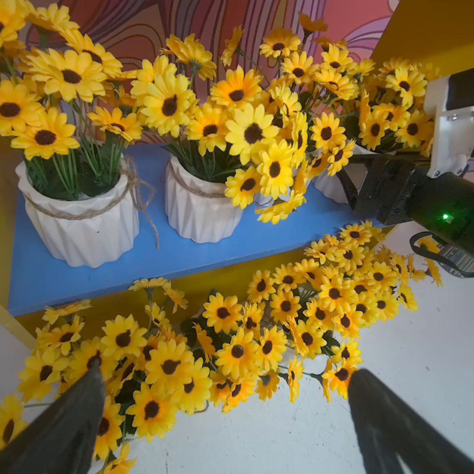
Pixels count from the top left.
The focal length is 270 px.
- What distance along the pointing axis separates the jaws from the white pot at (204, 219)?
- approx. 18.2 cm
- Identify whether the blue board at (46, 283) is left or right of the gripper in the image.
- left
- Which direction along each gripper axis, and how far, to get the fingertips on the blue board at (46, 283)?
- left: 16.1 cm; down: 5.8 cm; forward: 13.1 cm
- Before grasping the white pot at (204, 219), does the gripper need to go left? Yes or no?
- yes
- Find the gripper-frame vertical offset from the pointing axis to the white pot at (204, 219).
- down: 2.1 cm
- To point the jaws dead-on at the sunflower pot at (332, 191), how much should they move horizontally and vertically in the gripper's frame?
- right: 15.5 cm; down: 3.4 cm
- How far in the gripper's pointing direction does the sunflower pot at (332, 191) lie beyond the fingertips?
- approx. 30.2 cm
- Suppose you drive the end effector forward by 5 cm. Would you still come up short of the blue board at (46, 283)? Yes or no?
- yes
